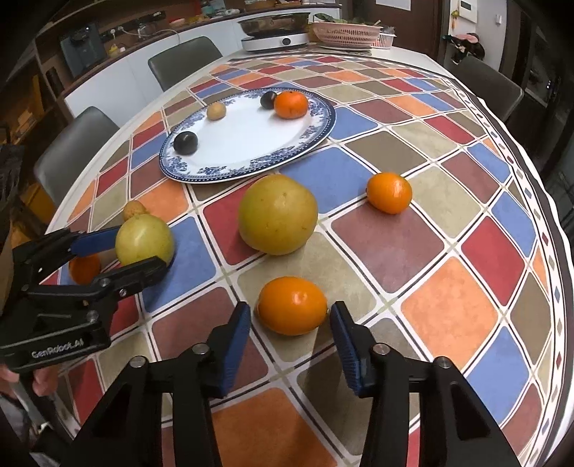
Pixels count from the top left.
So how far away from us is pixel 428,187 in this picture? Measure in inches.
around 6.7 in

Report the point-to-point distance between pixel 168,366 and pixel 119,255. Measure in inches.
around 4.2 in

Which is further off, pixel 168,366 or pixel 191,221?
pixel 191,221

I'm checking: pixel 414,301 further than 2 in from the camera? (yes/no)
yes

Of pixel 119,255 and pixel 422,133, which has the smaller depth?
pixel 119,255

what is distance between pixel 191,221 and pixel 428,187
Measure in inches.
around 8.4 in

Camera distance of pixel 341,351? Measure in inches.
around 3.6 in

Estimate the distance that separates pixel 422,133 and pixel 341,351. Measure in inches.
around 10.4 in

